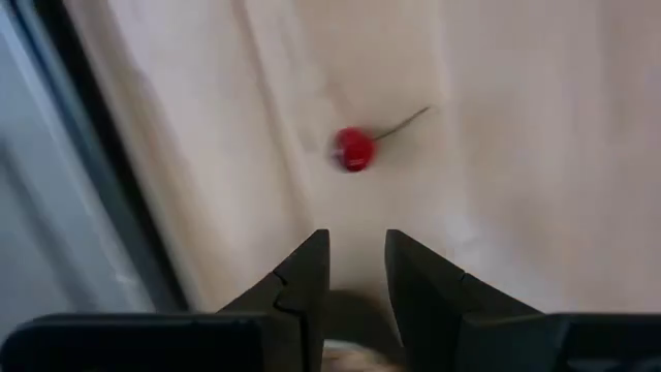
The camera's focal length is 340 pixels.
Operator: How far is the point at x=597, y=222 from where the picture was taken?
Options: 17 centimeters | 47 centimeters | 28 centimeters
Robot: 17 centimeters
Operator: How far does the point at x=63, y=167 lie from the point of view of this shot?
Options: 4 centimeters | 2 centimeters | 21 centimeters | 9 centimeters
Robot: 21 centimeters
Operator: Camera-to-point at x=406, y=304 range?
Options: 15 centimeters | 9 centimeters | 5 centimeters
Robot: 9 centimeters
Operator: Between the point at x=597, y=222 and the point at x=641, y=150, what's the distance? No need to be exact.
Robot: 4 centimeters
